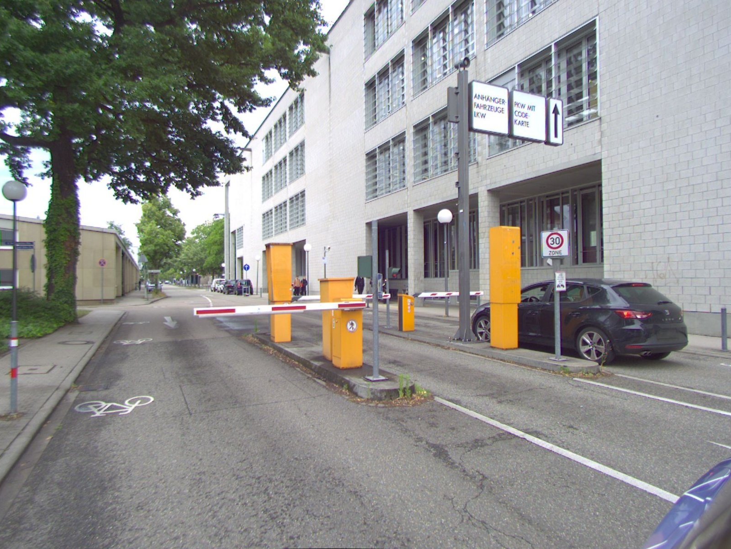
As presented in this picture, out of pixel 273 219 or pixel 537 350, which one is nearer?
pixel 537 350

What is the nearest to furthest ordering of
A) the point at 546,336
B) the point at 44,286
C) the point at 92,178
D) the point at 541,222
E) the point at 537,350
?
1. the point at 537,350
2. the point at 546,336
3. the point at 44,286
4. the point at 541,222
5. the point at 92,178

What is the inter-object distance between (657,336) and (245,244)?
56928 mm

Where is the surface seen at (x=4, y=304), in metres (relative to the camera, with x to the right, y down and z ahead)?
(-10.64, 0.84, 12.68)

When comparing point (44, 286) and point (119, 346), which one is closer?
point (119, 346)

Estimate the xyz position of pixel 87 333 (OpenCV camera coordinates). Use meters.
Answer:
(-7.85, 1.60, 12.31)

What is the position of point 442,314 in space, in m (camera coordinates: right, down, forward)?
(2.95, 1.50, 17.82)

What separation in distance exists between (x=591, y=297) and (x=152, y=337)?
33.3 feet

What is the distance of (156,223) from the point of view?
45.4 m

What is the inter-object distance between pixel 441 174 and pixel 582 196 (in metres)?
5.89

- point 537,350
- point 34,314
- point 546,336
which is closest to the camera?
point 537,350

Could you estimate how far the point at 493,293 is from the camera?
351 inches

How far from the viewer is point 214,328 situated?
1335cm

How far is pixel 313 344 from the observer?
29.9 ft

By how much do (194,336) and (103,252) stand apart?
919 inches

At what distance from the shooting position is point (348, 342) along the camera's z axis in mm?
10277

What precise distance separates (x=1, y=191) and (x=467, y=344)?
1206cm

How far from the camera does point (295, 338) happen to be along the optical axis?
33.1 feet

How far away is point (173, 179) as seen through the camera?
21227mm

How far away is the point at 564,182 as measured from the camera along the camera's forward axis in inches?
696

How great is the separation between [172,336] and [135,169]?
38.5 ft

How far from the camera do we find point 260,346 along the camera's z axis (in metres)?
9.79

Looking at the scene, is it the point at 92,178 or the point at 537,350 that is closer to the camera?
the point at 537,350
